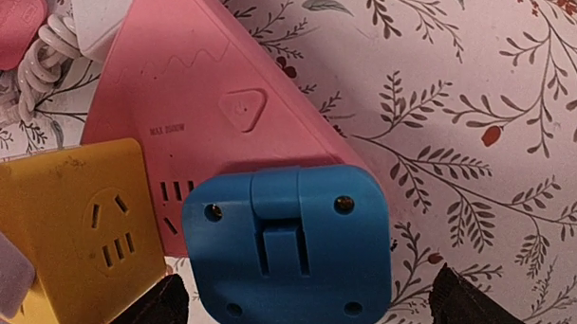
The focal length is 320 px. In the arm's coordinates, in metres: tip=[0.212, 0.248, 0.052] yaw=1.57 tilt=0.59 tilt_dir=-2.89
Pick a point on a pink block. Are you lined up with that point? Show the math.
Pink block: pixel (191, 87)
Going straight down, the gripper lands at: (309, 293)
Gap right in the picture ≈ -0.042 m
Gap up in the picture ≈ 0.070 m
Picture right, in the arm's axes = (cos(yaw), sin(yaw)) = (cos(1.57), sin(1.57)) = (0.001, 1.000)
Picture up, in the arm's axes = (-sin(yaw), cos(yaw)) = (-1.000, 0.001)
Move = gap right × picture right + gap up × picture up = -0.042 × (0.001, 1.000) + 0.070 × (-1.000, 0.001) = (-0.070, -0.042) m
Target = tip + move = (0.212, 0.248) + (-0.070, -0.042) = (0.142, 0.206) m
Length of the move = √((-0.070)² + (-0.042)²) = 0.082 m
Lined up (within 0.02 m)? 0.082 ≥ 0.02, so no
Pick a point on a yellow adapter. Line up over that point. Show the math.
Yellow adapter: pixel (77, 211)
Going straight down, the gripper lands at: (309, 293)
Gap right in the picture ≈ -0.065 m
Gap up in the picture ≈ 0.027 m
Picture right, in the arm's axes = (cos(yaw), sin(yaw)) = (cos(1.57), sin(1.57)) = (0.001, 1.000)
Picture up, in the arm's axes = (-sin(yaw), cos(yaw)) = (-1.000, 0.001)
Move = gap right × picture right + gap up × picture up = -0.065 × (0.001, 1.000) + 0.027 × (-1.000, 0.001) = (-0.027, -0.065) m
Target = tip + move = (0.212, 0.248) + (-0.027, -0.065) = (0.185, 0.183) m
Length of the move = √((-0.027)² + (-0.065)²) = 0.070 m
Lined up before the move (within 0.02 m)? 0.070 ≥ 0.02, so no
